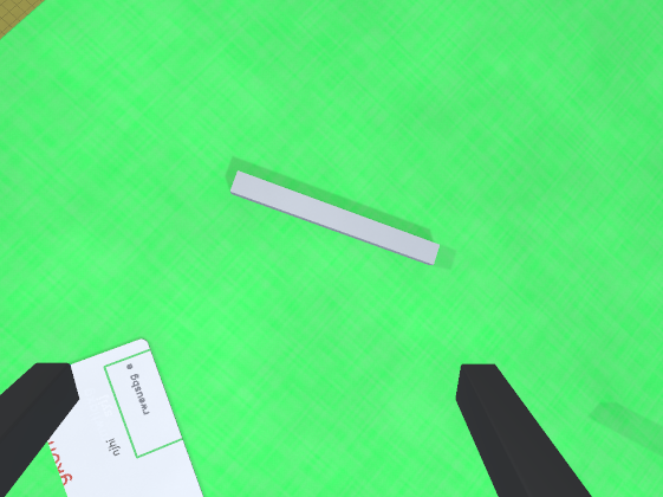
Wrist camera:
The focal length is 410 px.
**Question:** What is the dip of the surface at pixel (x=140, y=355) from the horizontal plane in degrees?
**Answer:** 0°

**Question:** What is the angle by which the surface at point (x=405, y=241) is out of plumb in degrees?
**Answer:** 90°

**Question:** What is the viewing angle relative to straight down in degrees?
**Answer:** 10°

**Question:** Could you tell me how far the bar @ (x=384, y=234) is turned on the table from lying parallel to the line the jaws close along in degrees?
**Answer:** 19°

